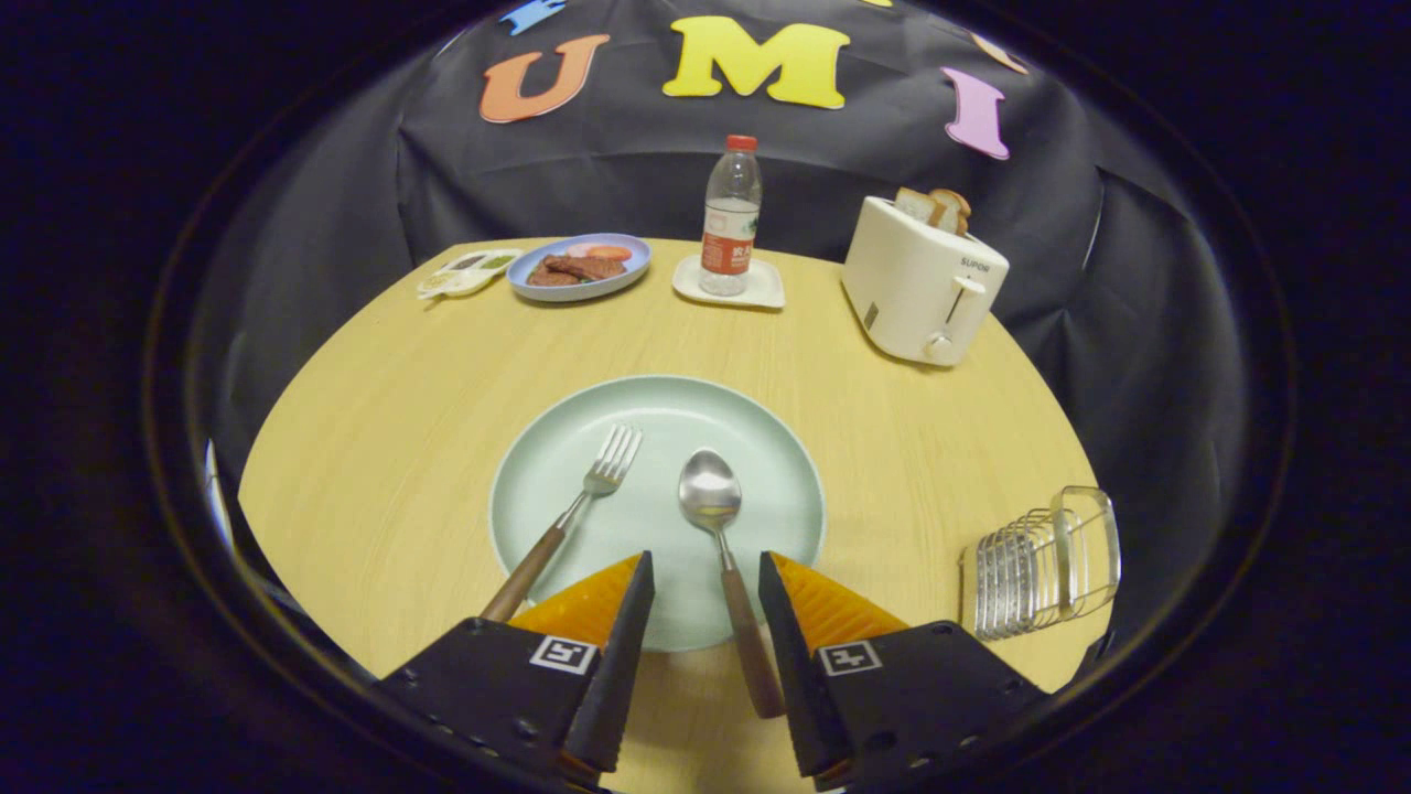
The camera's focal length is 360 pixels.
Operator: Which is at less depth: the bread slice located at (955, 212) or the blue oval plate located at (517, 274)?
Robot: bread slice
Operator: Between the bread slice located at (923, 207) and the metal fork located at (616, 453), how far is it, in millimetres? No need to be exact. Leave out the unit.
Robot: 424
